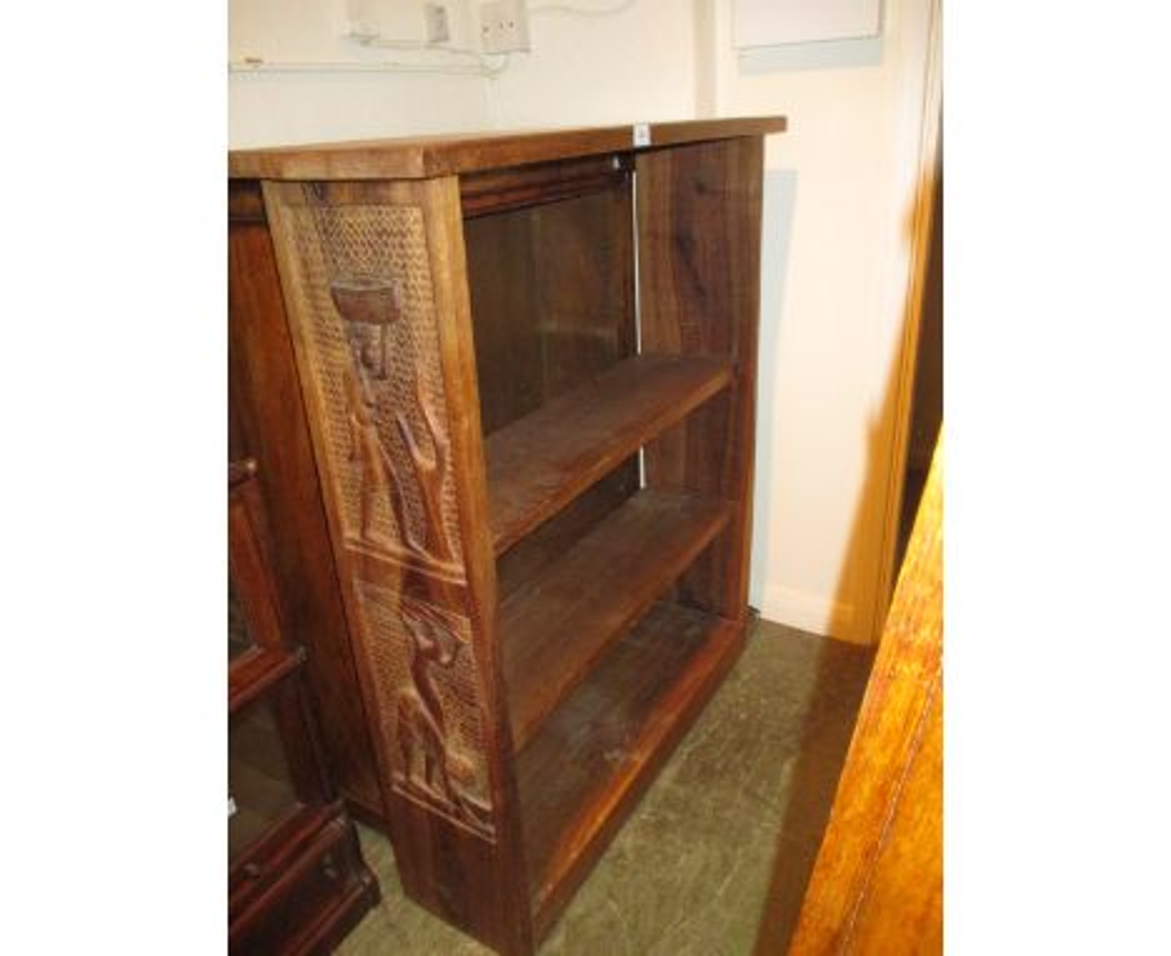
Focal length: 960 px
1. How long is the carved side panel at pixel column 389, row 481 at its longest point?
3.0 feet.
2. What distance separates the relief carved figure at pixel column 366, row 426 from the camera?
4.4 feet.
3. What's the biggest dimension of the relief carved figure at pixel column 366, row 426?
1.3 feet.
